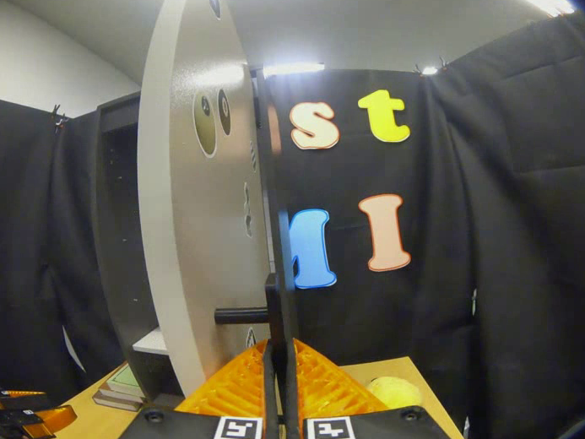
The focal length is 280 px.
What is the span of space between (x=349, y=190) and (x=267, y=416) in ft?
3.14

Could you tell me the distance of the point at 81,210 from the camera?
0.82 metres

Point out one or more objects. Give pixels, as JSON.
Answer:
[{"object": "door", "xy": [197, 232]}]

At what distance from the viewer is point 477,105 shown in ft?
2.63

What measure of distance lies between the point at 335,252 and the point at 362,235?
0.12m

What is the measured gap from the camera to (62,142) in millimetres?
803

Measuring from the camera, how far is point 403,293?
92.4cm

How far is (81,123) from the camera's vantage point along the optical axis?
83.0cm

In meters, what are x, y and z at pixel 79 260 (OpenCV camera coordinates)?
(-0.815, 0.170, 0.794)

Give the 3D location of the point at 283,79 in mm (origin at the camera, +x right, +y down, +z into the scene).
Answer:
(-31, -676, 1013)

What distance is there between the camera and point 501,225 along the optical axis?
28.26 inches

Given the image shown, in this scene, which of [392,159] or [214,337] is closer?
[214,337]

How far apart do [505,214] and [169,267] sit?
978mm

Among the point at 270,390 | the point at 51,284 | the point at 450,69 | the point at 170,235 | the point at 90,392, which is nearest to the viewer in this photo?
the point at 270,390

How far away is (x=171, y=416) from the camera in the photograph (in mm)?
57

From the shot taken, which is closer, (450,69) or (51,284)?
(51,284)

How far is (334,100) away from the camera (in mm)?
1040

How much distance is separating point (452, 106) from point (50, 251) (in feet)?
5.95
